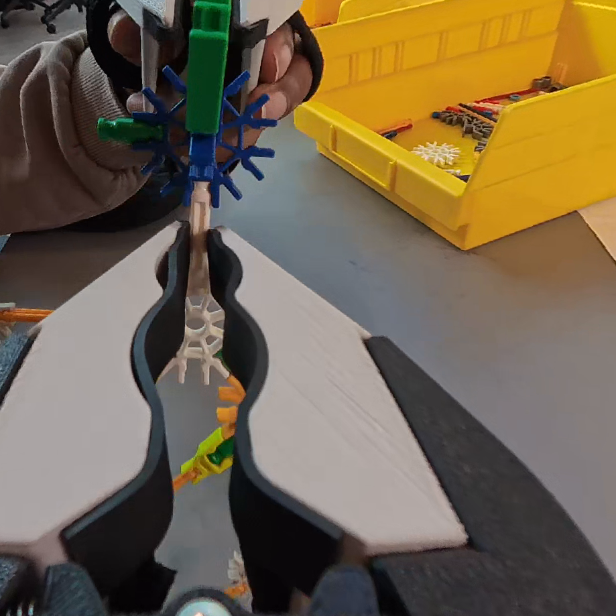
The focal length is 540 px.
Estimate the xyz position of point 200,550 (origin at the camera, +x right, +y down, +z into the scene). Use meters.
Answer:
(-0.047, 0.099, 0.221)

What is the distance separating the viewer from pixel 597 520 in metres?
0.244

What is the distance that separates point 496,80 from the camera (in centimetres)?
56.5

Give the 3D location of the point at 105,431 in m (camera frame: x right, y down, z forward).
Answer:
(-0.030, 0.018, 0.074)

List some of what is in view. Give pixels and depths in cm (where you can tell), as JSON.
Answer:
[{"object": "blue connector", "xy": [204, 142], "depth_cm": 13.1}, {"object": "yellow bin", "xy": [549, 90]}]

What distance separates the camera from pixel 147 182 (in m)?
0.408

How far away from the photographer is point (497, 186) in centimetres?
34.9

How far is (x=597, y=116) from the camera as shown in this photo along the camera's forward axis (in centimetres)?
35.2

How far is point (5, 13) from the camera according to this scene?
12.927ft

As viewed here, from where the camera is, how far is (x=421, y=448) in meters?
0.081

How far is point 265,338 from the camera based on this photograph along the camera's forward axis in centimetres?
9.6
